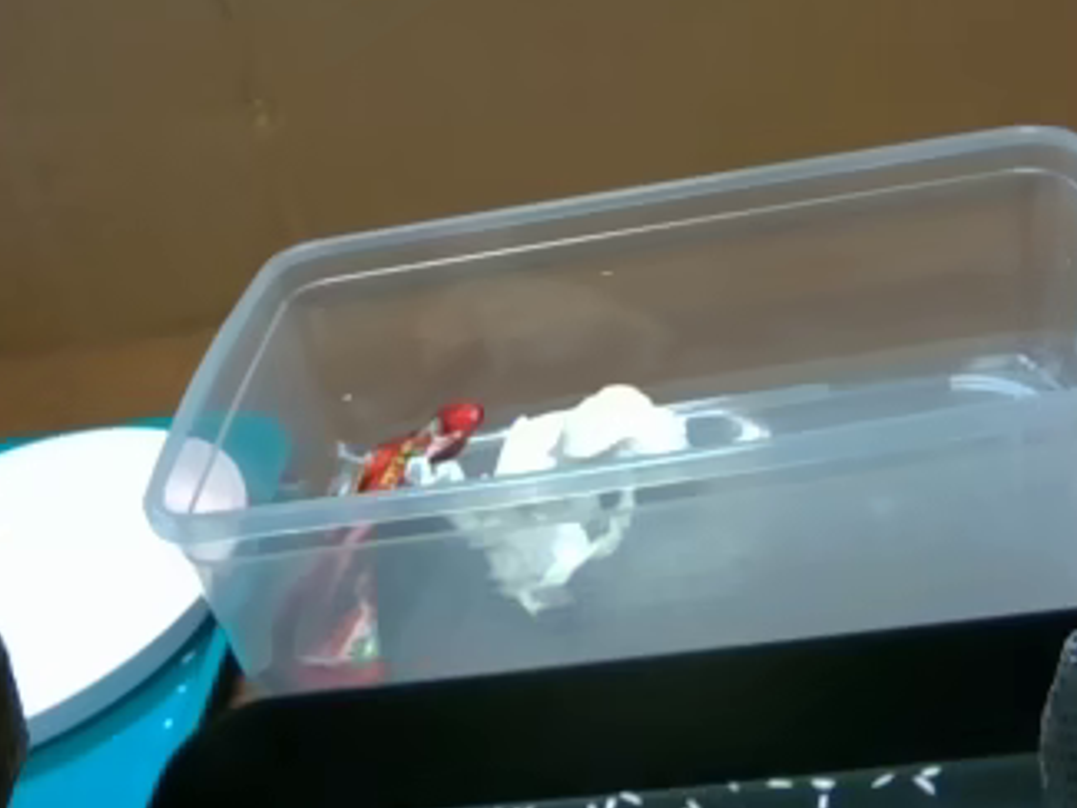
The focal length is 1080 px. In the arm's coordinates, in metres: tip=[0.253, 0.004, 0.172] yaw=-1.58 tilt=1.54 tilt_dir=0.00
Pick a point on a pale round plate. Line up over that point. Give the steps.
Pale round plate: pixel (18, 548)
Where the gripper would land: below the image
Error right in the image ≈ -0.252 m
Error up in the image ≈ 0.285 m
Image right, in the arm's axes = (cos(yaw), sin(yaw)) = (cos(-1.58), sin(-1.58)) = (-0.009, -1.000)
Image up, in the arm's axes = (-sin(yaw), cos(yaw)) = (1.000, -0.009)
Move = error right × image right + error up × image up = -0.252 × (-0.009, -1.000) + 0.285 × (1.000, -0.009) = (0.287, 0.249) m
Goal = tip + move = (0.253, 0.004) + (0.287, 0.249) = (0.540, 0.253) m
Length of the move = √(0.287² + 0.249²) = 0.380 m
Already lined up (within 0.02 m)? 0.380 ≥ 0.02, so no
